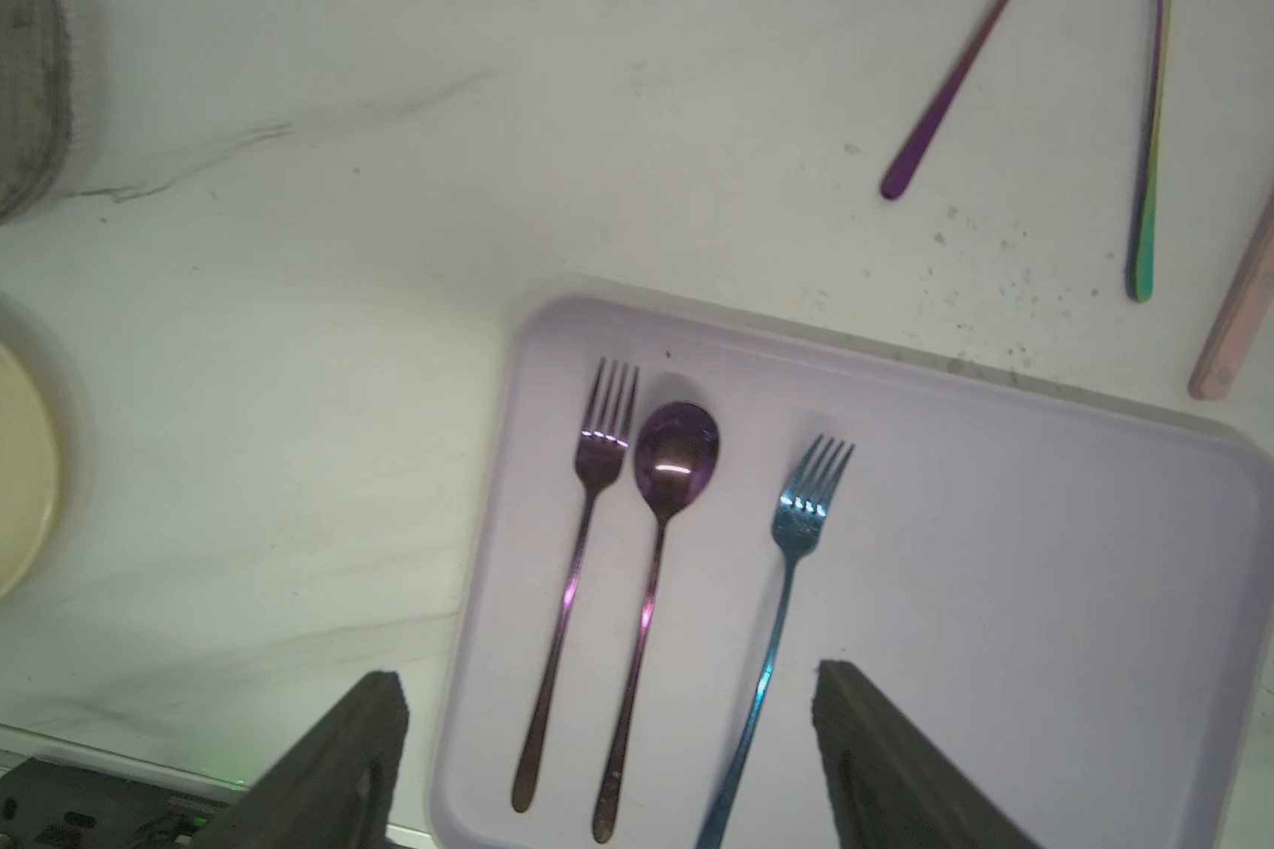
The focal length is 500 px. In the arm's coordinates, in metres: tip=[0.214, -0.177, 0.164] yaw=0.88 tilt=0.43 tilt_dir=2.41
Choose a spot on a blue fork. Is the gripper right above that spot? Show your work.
Blue fork: at (805, 498)
Spot straight below the gripper: (572, 496)
Gap right in the picture ≈ 0.114 m
Gap up in the picture ≈ -0.001 m
Picture right, in the arm's axes = (cos(yaw), sin(yaw)) = (cos(0.88), sin(0.88)) = (0.637, 0.771)
Picture up, in the arm's axes = (-sin(yaw), cos(yaw)) = (-0.771, 0.637)
Move = gap right × picture right + gap up × picture up = 0.114 × (0.637, 0.771) + (-0.001) × (-0.771, 0.637) = (0.073, 0.087) m
Target = tip + move = (0.214, -0.177) + (0.073, 0.087) = (0.287, -0.090) m
Distance to move = √(0.073² + 0.087²) = 0.114 m
Lined up (within 0.02 m)? 0.114 ≥ 0.02, so no
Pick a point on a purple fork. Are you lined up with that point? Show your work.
Purple fork: at (601, 451)
Spot straight below the gripper: (572, 496)
Gap right in the picture ≈ 0.014 m
Gap up in the picture ≈ 0.022 m
Picture right, in the arm's axes = (cos(yaw), sin(yaw)) = (cos(0.88), sin(0.88)) = (0.637, 0.771)
Picture up, in the arm's axes = (-sin(yaw), cos(yaw)) = (-0.771, 0.637)
Move = gap right × picture right + gap up × picture up = 0.014 × (0.637, 0.771) + 0.022 × (-0.771, 0.637) = (-0.008, 0.025) m
Target = tip + move = (0.214, -0.177) + (-0.008, 0.025) = (0.206, -0.152) m
Distance to move = √((-0.008)² + 0.025²) = 0.026 m
Lined up (within 0.02 m)? 0.026 ≥ 0.02, so no
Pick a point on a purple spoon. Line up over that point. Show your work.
Purple spoon: at (910, 155)
Spot straight below the gripper: (572, 496)
Gap right in the picture ≈ 0.162 m
Gap up in the picture ≈ 0.153 m
Picture right, in the arm's axes = (cos(yaw), sin(yaw)) = (cos(0.88), sin(0.88)) = (0.637, 0.771)
Picture up, in the arm's axes = (-sin(yaw), cos(yaw)) = (-0.771, 0.637)
Move = gap right × picture right + gap up × picture up = 0.162 × (0.637, 0.771) + 0.153 × (-0.771, 0.637) = (-0.015, 0.222) m
Target = tip + move = (0.214, -0.177) + (-0.015, 0.222) = (0.199, 0.045) m
Distance to move = √((-0.015)² + 0.222²) = 0.223 m
Lined up to begin with (within 0.02 m)? 0.223 ≥ 0.02, so no
